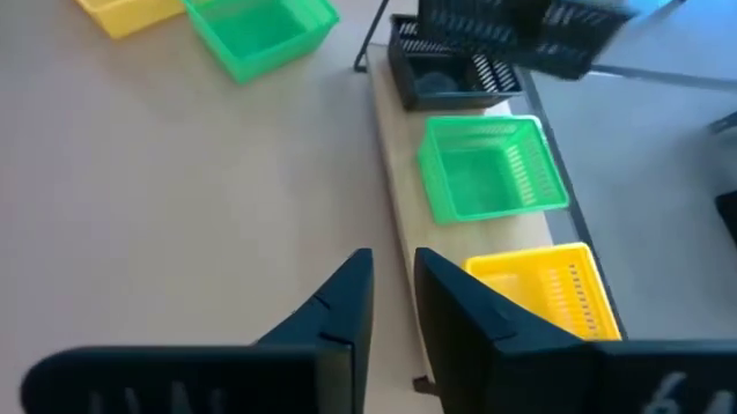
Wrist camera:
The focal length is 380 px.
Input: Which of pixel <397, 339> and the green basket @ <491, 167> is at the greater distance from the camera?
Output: The green basket @ <491, 167>, by depth.
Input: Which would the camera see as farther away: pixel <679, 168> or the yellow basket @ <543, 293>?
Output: pixel <679, 168>
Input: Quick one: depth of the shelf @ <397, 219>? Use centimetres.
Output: The shelf @ <397, 219> sits about 41.9 centimeters away.
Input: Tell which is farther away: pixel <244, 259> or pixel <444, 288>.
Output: Pixel <244, 259> is the more distant one.
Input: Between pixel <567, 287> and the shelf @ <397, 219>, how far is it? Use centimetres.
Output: That's roughly 19.6 centimeters.
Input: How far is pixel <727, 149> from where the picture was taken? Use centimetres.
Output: Estimated at 222.6 centimeters.
